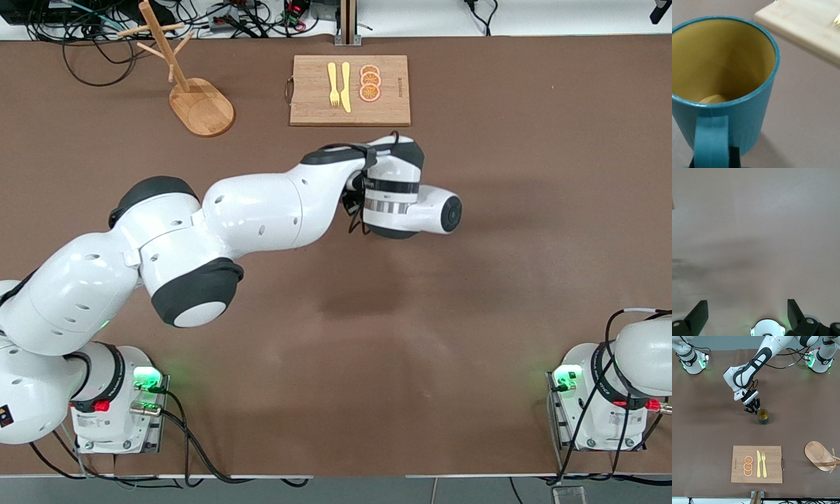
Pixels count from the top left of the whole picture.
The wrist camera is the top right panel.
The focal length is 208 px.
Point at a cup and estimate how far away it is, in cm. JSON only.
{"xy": [718, 97], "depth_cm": 20.8}
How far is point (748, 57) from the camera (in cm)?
16.0
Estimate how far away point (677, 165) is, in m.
0.210
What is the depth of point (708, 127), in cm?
10.7
